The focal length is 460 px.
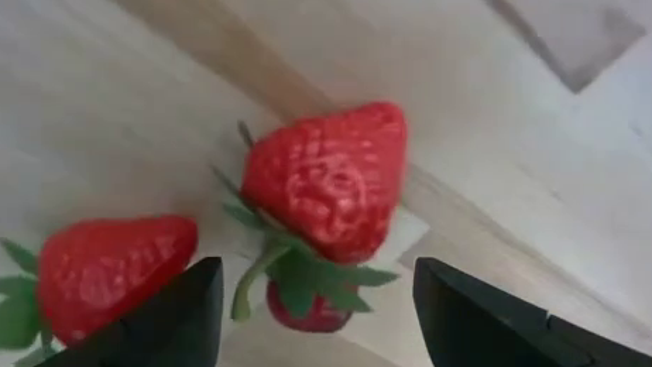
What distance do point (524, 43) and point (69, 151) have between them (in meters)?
0.10

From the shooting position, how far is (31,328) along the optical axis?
0.09m

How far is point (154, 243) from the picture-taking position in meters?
0.10

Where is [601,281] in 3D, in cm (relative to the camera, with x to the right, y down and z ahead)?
(8.0, 2.9, 13.9)

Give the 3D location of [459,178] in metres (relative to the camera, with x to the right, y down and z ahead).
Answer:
(0.032, -0.001, 0.115)

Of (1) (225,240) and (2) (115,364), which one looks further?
(1) (225,240)

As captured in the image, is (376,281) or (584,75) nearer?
(584,75)

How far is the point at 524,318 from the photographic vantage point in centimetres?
7.7

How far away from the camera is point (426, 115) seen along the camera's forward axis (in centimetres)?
10.5

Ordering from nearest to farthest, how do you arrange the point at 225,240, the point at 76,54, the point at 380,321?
the point at 76,54 < the point at 225,240 < the point at 380,321

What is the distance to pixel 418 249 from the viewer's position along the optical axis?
125mm

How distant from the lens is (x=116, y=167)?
102 mm

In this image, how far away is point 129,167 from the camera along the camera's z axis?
10.2 cm

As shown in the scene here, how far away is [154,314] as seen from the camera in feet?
0.23

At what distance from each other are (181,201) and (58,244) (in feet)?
0.09

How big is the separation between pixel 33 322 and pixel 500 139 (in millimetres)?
113

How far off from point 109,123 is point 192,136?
0.059ft

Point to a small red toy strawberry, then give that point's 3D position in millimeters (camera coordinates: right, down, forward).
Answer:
[326,178], at (0, -1, 80)
